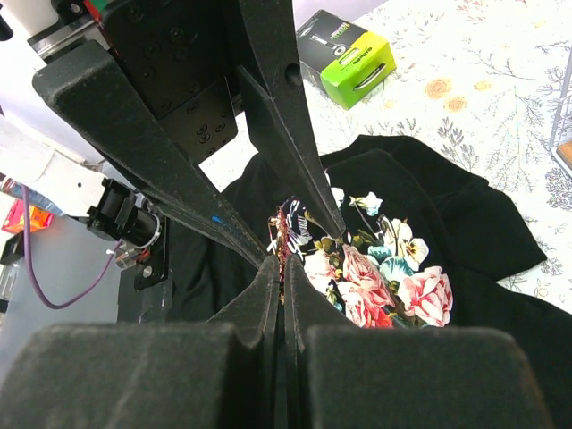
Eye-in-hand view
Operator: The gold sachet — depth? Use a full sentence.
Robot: The camera can't see the gold sachet from here.
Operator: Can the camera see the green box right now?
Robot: Yes
